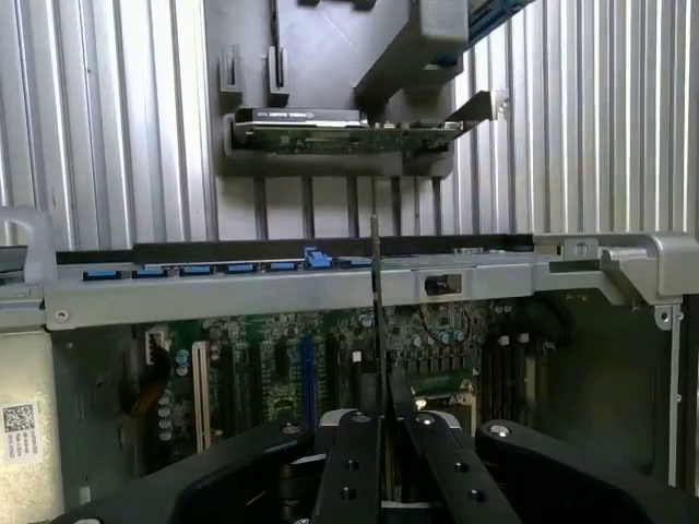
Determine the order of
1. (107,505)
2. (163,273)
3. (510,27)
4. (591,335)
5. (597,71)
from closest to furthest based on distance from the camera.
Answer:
(107,505) → (163,273) → (591,335) → (510,27) → (597,71)

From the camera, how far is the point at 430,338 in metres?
0.371

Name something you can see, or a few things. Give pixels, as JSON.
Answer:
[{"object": "ram", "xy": [375, 295]}]

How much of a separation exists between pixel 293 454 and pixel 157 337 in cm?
23.8

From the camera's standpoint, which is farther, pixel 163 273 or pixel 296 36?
pixel 296 36

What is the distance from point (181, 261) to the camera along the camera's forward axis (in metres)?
0.328

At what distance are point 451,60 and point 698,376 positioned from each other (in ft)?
0.900

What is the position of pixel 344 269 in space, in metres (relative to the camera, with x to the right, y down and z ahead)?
(-0.002, 0.001, 0.210)

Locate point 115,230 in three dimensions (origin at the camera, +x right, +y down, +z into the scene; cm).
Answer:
(-18.0, -2.8, 32.9)

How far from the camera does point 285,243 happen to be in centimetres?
34.8

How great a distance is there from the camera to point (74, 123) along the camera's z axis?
316 mm

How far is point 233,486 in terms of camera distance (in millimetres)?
87

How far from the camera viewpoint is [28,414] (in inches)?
6.87

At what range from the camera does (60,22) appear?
0.309 m

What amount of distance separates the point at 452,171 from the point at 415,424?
1.080 ft

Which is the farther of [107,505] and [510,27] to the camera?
[510,27]

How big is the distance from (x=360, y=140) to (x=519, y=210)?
0.197 m

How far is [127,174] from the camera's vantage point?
12.94 inches
